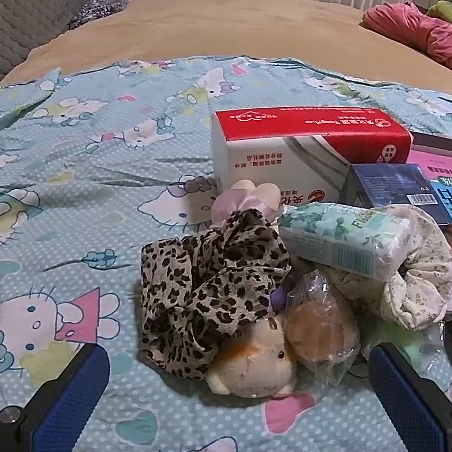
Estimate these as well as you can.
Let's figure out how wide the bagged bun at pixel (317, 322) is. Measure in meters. 0.04 meters
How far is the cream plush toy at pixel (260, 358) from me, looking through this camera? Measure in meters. 0.17 meters
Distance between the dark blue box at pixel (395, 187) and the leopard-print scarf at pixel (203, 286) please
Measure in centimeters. 17 centimeters
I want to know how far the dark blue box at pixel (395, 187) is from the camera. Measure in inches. 9 inches
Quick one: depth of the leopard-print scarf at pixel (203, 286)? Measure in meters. 0.18 meters
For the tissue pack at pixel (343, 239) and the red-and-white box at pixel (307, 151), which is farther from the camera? the red-and-white box
